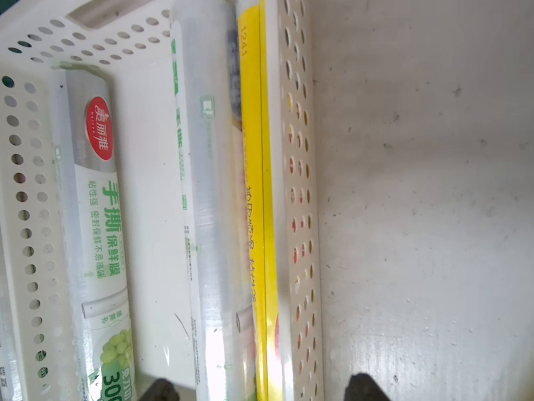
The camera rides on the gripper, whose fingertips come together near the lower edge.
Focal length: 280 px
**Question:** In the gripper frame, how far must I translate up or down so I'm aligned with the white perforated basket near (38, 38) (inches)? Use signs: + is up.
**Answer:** 4.6

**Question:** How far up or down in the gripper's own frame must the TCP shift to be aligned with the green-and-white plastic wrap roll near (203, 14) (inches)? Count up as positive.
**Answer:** 4.8

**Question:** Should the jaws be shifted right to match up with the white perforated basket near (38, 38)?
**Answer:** no

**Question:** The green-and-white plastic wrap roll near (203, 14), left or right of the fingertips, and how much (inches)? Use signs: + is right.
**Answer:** -1.2

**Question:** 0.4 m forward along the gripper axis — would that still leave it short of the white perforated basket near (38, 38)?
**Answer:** no

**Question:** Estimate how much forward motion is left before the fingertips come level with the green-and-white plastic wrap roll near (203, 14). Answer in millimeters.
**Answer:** 144

